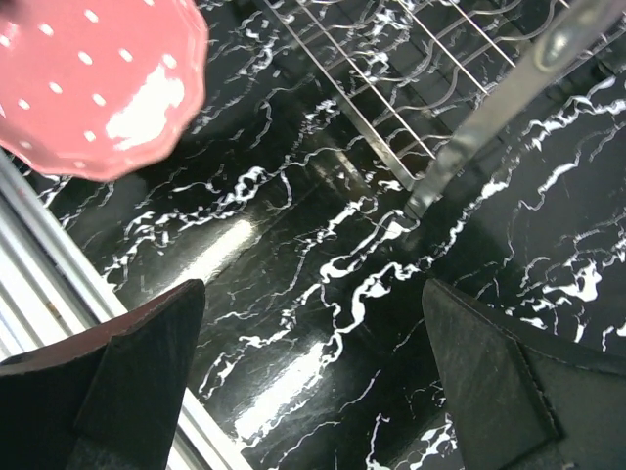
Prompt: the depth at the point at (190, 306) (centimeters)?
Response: The point at (190, 306) sits about 13.3 centimeters away.

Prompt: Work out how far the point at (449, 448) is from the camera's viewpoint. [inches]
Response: 13.5 inches, roughly.

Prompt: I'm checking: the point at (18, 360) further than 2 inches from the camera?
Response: Yes.

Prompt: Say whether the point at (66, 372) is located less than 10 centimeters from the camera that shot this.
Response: Yes.

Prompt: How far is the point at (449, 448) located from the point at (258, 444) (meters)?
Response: That's roughly 0.175 meters.

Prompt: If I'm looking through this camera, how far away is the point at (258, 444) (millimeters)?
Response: 355 millimeters or so.

